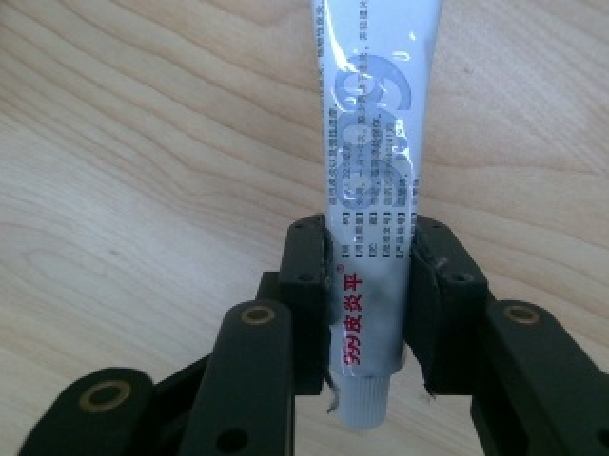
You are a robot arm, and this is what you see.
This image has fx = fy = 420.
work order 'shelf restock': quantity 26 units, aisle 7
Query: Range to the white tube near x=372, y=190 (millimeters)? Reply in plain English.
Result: The camera is separated from the white tube near x=372, y=190 by 85 mm.
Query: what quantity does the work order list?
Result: 26 units
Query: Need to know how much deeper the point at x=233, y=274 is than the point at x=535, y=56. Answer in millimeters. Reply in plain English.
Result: Along the optical axis, the point at x=233, y=274 is offset behind the point at x=535, y=56 by 33 mm.
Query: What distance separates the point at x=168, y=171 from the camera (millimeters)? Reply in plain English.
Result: The camera is separated from the point at x=168, y=171 by 149 mm.
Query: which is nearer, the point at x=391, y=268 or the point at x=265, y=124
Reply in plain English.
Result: The nearer to the camera, of the point at x=391, y=268 and the point at x=265, y=124, is the point at x=391, y=268.
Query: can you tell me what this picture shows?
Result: a black two-fingered gripper is holding a pale tube with red and dark chinese text over a light wood-grain surface.
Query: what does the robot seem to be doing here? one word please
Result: grasping
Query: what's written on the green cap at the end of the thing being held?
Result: the cap isn't green, it's white or pale grey, and i can't see any writing on it.
